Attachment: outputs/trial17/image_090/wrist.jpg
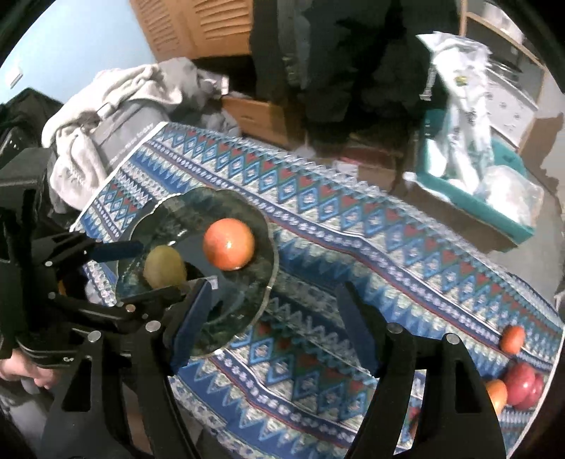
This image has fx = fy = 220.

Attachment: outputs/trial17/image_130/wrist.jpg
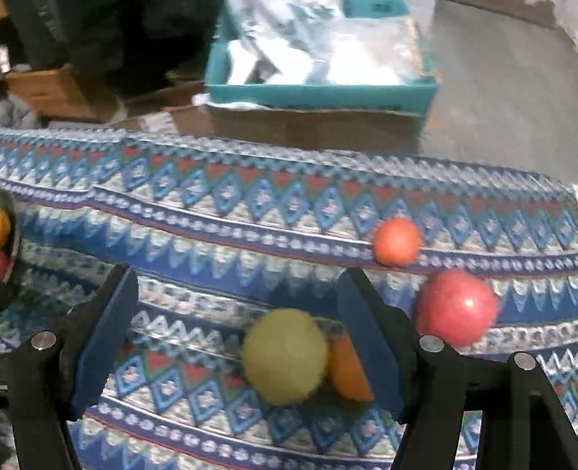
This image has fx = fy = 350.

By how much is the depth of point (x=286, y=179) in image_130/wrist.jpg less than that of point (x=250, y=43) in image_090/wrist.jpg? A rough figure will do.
7 cm.

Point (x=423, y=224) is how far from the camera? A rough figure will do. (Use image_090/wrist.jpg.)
~25 cm.

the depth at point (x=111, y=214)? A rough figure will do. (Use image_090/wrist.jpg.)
~39 cm.

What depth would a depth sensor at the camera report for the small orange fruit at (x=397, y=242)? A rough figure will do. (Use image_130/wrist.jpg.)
~31 cm.

